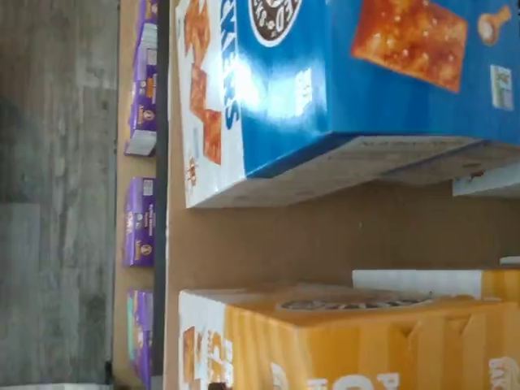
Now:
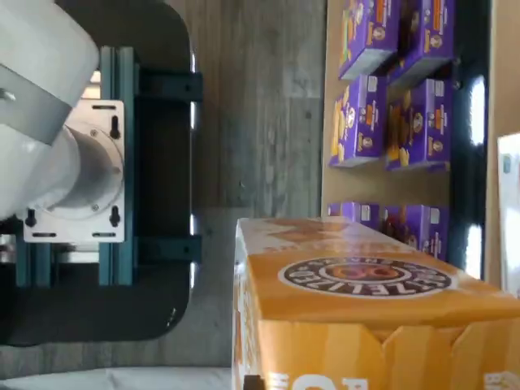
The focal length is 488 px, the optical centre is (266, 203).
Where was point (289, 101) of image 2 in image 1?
[83, 90]
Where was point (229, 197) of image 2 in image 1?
[9, 191]
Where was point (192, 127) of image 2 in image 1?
out of view
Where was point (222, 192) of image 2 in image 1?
[0, 186]
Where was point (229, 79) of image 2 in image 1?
[11, 62]
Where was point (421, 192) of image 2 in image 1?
hidden
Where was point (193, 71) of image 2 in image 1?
out of view
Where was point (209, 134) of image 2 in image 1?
out of view
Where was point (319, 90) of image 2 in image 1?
[117, 81]
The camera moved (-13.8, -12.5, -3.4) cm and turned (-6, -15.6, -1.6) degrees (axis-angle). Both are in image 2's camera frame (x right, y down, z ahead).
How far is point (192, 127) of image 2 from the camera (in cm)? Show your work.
Same point in image 1: out of view, so can't triangulate
Depth by eye ≈ 77.2 cm
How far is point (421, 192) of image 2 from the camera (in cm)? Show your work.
Same point in image 1: hidden, so can't triangulate
Depth by eye ≈ 104.3 cm
